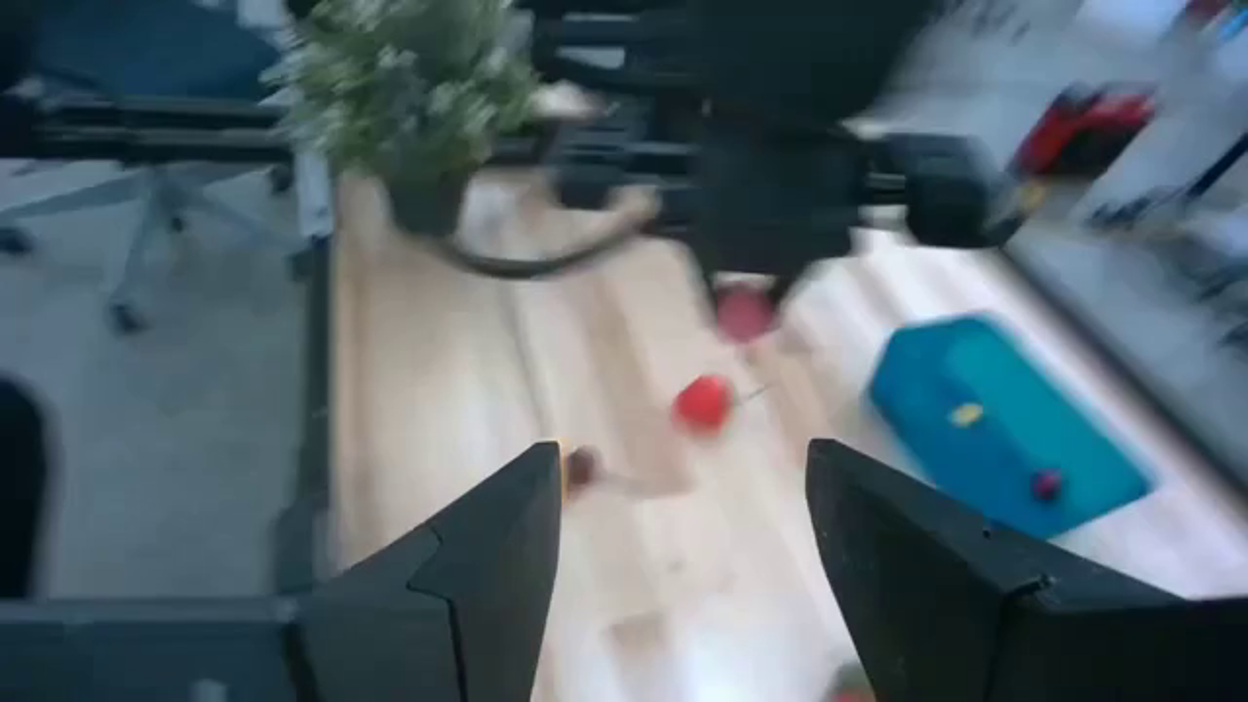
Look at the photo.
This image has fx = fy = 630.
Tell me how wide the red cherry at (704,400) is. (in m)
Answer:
Approximately 0.044m
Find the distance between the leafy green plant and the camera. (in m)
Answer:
Approximately 0.414m
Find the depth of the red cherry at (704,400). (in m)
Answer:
Approximately 0.469m
